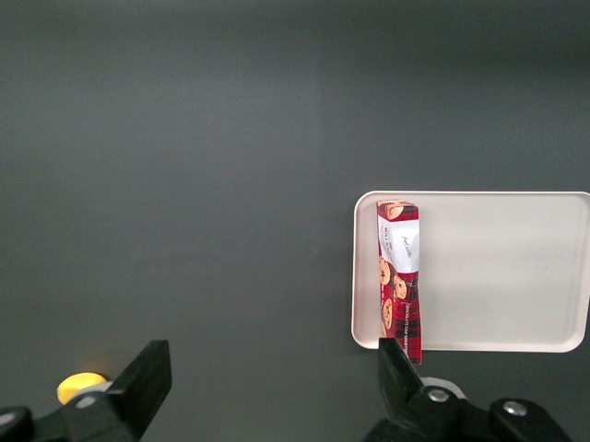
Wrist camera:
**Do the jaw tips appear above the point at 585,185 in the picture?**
No.

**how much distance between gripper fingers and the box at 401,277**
Estimated at 0.366 m.

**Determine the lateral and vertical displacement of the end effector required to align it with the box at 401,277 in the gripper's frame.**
You'd move 0.158 m right and 0.074 m down.

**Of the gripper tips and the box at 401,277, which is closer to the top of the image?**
The box at 401,277 is closer to the top edge than the gripper tips.

